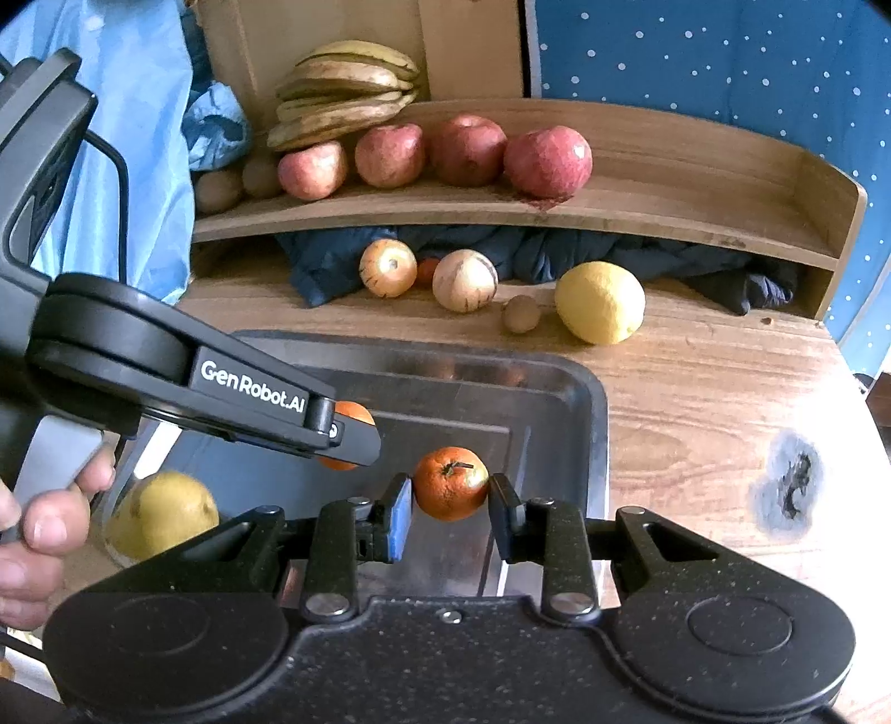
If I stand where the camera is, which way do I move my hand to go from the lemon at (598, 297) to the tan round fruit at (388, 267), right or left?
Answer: Left.
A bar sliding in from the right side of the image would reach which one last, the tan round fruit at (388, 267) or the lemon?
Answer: The tan round fruit.
